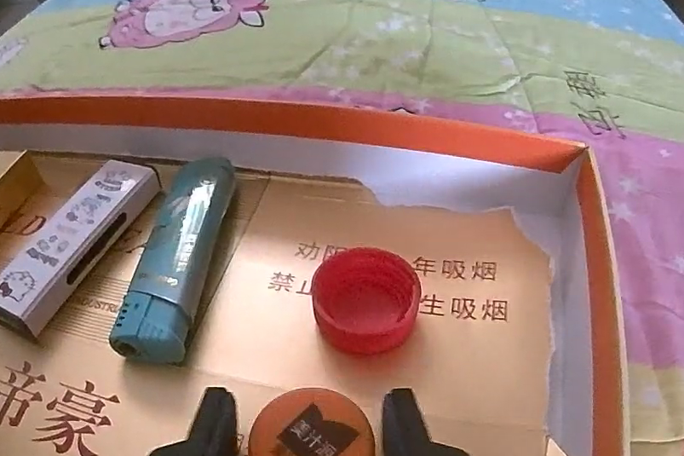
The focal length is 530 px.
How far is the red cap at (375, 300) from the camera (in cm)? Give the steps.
True size ≈ 3.0 cm
Edges: (313, 300), (419, 300)
Size in pixels = 419 − 313 = 106 px
Depth = focal length × true size ÷ size in pixels = 530 × 3.0 ÷ 106 = 15.0 cm
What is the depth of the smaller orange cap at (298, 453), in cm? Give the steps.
True size ≈ 2.9 cm
Edges: (248, 453), (375, 453)
Size in pixels = 375 − 248 = 127 px
Depth = focal length × true size ÷ size in pixels = 530 × 2.9 ÷ 127 = 12.1 cm
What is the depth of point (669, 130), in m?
0.217
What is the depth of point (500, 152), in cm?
16.3
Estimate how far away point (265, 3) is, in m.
0.316
